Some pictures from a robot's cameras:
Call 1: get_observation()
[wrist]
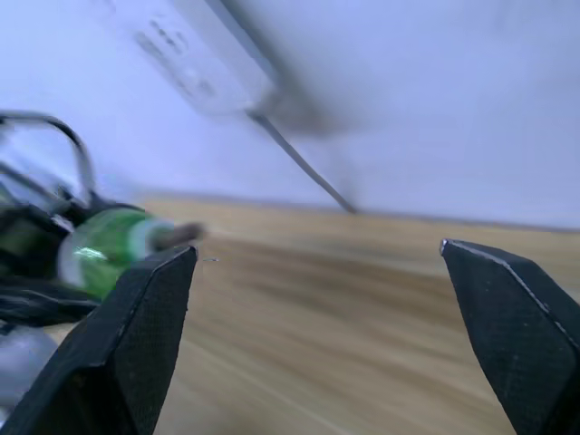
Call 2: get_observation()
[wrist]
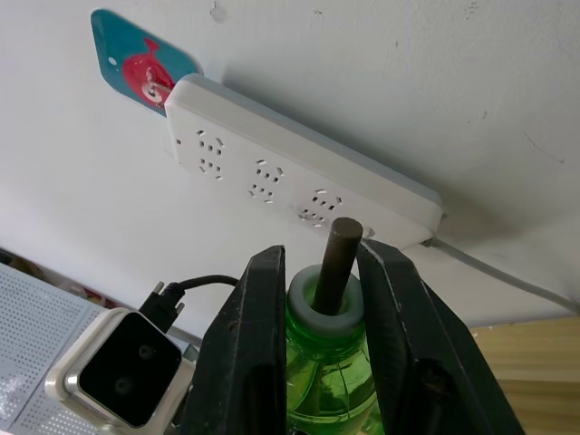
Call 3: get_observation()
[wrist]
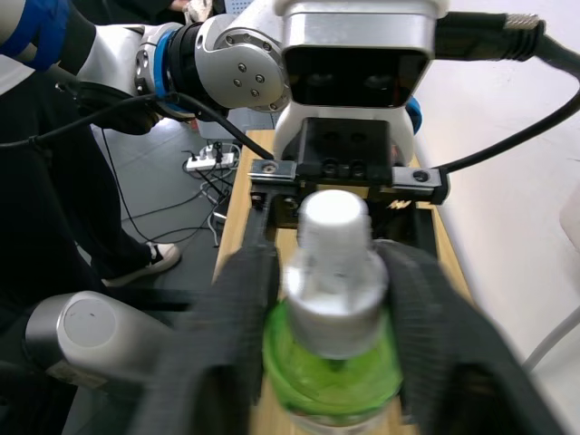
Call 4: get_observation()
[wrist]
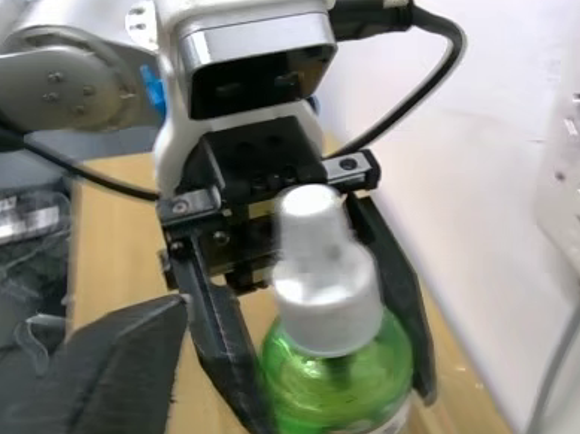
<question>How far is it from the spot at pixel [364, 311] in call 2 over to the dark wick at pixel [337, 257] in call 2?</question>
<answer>That's roughly 0.017 m.</answer>
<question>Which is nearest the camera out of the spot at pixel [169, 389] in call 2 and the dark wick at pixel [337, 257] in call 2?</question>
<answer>The dark wick at pixel [337, 257] in call 2 is in front.</answer>
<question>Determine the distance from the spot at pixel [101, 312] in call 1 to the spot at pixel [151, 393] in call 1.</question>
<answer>Straight line: 0.020 m.</answer>
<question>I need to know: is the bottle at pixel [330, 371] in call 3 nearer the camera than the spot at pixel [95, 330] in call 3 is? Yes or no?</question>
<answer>Yes</answer>
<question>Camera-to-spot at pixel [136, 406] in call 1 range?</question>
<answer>About 0.064 m.</answer>
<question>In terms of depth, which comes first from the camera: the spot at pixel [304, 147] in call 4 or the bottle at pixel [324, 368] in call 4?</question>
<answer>Closer: the bottle at pixel [324, 368] in call 4</answer>
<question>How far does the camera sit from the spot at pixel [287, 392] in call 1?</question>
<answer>Close to 0.334 m.</answer>
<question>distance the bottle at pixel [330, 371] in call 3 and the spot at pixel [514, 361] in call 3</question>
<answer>roughly 0.047 m</answer>
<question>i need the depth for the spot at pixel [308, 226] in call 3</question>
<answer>The camera is 0.083 m from the spot at pixel [308, 226] in call 3.</answer>
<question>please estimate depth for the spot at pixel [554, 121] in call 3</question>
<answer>Roughly 0.134 m from the viewpoint.</answer>
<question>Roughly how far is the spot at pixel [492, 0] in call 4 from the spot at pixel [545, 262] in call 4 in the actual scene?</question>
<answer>0.159 m</answer>
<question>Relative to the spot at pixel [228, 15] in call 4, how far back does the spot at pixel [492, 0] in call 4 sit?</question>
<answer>Around 0.183 m deeper.</answer>
